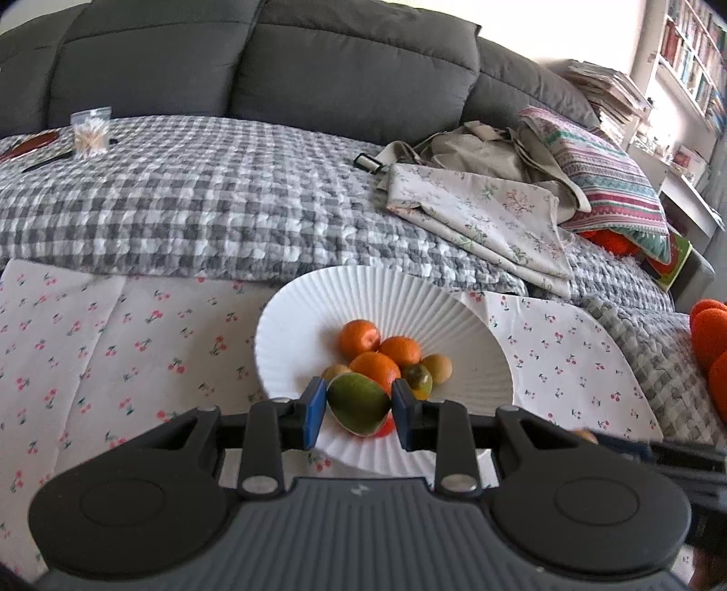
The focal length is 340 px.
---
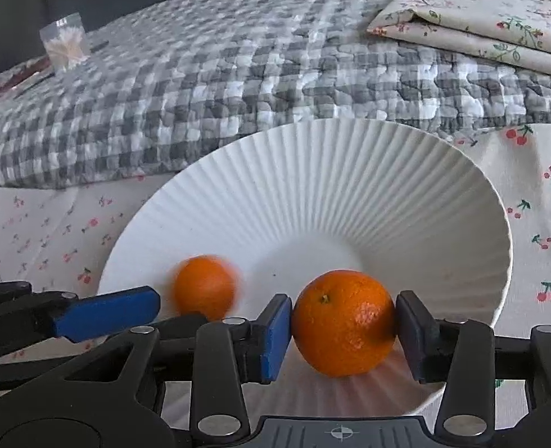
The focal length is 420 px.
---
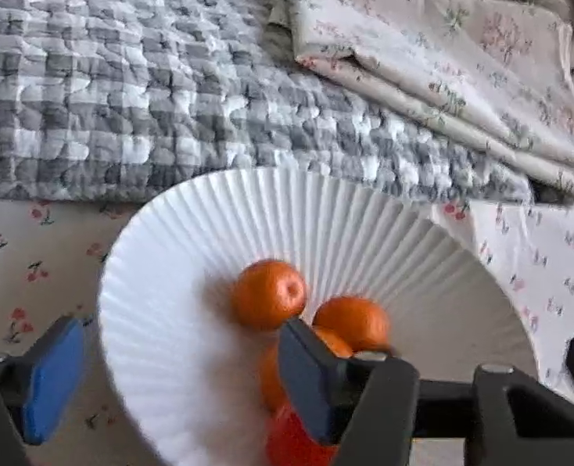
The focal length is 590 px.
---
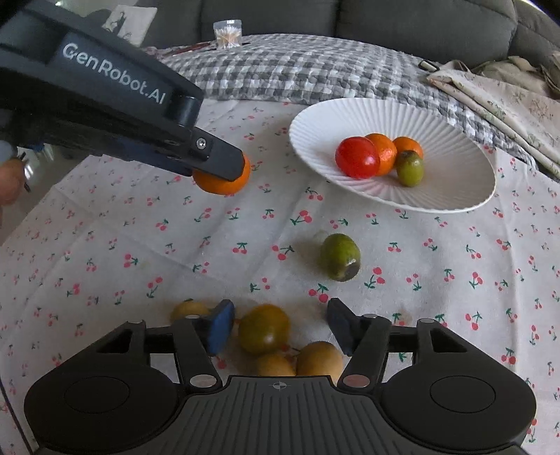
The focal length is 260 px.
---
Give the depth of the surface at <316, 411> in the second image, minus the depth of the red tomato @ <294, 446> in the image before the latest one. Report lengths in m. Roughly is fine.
-0.06 m
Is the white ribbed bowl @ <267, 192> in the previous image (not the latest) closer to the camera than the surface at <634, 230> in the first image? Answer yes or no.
yes
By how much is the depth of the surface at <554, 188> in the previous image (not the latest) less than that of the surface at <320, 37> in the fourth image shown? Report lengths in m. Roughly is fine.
0.14 m
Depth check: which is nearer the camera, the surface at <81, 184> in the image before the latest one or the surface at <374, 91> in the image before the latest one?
the surface at <81, 184> in the image before the latest one
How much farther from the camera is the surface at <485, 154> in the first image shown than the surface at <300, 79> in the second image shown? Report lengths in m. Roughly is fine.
0.29 m
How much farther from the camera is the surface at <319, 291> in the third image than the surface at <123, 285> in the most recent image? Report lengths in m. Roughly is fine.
0.13 m
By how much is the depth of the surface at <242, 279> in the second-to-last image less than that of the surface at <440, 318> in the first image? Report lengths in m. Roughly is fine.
0.05 m
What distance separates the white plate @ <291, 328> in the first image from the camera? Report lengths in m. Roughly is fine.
0.27 m
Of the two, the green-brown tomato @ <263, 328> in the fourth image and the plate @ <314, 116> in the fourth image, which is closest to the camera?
the green-brown tomato
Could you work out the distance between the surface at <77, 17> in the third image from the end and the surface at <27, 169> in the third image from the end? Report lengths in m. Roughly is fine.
0.28 m
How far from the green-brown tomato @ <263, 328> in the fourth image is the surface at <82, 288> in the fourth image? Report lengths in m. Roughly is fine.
0.17 m
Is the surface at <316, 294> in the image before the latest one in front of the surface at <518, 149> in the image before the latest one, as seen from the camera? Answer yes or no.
yes
